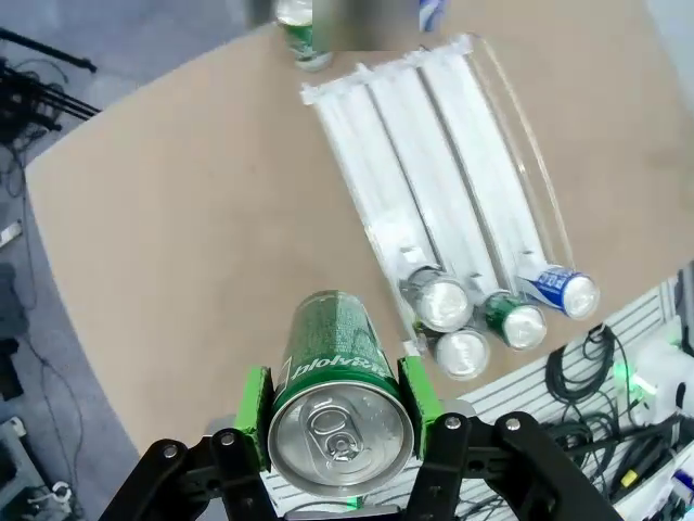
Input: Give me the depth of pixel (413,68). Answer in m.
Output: 0.482 m
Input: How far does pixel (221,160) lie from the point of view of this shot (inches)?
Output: 19.4 in
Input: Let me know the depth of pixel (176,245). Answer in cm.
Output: 50.3 cm
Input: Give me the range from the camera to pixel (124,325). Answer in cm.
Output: 51.2 cm
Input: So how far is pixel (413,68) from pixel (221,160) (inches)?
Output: 11.3 in
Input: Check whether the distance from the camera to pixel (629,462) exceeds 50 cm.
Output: yes
